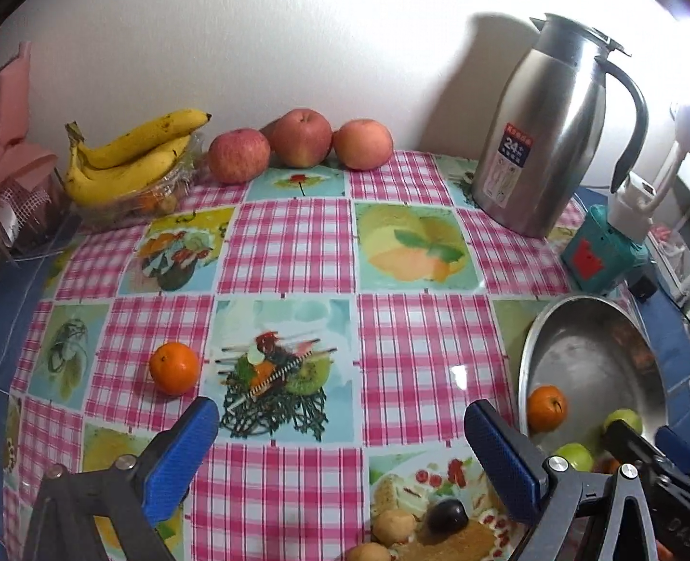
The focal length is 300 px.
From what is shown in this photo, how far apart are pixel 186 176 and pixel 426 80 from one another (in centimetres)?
32.9

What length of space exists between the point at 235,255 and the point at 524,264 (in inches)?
11.82

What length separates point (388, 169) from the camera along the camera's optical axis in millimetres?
371

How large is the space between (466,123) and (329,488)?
464mm

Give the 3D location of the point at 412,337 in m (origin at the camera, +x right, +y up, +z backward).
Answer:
(0.054, -0.045, -0.228)

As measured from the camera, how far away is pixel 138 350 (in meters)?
0.21

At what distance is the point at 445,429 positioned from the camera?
0.18 meters

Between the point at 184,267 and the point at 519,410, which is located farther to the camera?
the point at 184,267

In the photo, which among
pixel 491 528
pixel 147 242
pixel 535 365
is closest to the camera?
pixel 491 528

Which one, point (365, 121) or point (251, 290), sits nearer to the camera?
point (251, 290)

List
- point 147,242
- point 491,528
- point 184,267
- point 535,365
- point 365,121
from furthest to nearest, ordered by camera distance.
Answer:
1. point 365,121
2. point 147,242
3. point 184,267
4. point 535,365
5. point 491,528

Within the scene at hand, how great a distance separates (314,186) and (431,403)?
0.27m

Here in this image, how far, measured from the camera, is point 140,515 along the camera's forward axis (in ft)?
0.13

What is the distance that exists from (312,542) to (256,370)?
0.438 ft

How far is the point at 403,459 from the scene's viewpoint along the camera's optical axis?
173 mm

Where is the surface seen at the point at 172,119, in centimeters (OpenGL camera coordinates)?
(-20.5, 20.2, -27.7)

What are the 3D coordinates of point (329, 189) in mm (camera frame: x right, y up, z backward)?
(-18, 107, -334)

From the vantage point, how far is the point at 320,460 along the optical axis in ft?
0.56

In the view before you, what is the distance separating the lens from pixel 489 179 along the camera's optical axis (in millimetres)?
306

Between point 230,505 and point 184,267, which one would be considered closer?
point 230,505

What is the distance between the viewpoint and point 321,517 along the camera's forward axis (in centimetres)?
14.7

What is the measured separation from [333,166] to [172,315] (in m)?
0.27

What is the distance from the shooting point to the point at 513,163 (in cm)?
26.3
